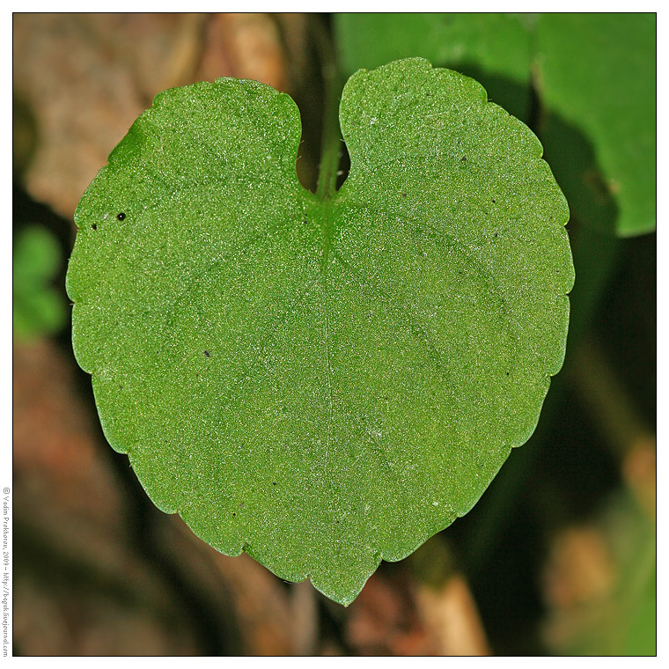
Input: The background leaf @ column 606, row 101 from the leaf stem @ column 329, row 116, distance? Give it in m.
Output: 0.021 metres
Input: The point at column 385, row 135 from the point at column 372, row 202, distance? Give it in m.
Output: 0.004 metres
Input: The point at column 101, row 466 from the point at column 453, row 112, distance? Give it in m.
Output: 0.043 metres
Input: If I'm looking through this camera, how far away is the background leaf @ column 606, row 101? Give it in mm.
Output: 81 millimetres
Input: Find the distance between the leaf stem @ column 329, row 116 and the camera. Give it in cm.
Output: 8.1 centimetres
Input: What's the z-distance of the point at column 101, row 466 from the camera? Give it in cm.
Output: 8.9 centimetres
